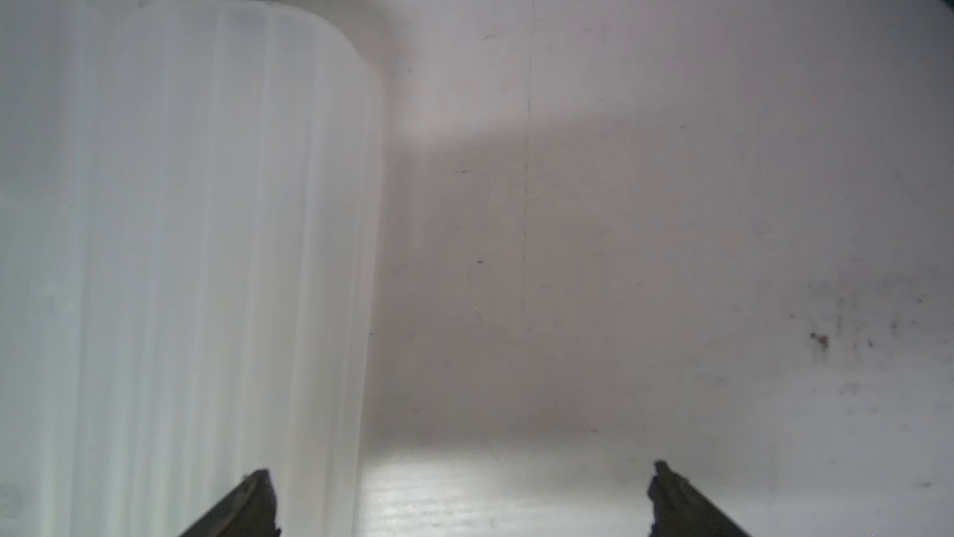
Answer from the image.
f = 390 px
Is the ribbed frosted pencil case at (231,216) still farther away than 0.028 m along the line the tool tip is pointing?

Yep.

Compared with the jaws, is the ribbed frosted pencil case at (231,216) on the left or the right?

Left.

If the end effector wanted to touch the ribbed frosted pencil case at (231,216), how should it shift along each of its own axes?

Left: 0.068 m; up: 0.050 m; forward: 0.048 m.

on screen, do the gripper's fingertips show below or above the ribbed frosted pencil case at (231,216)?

Below.

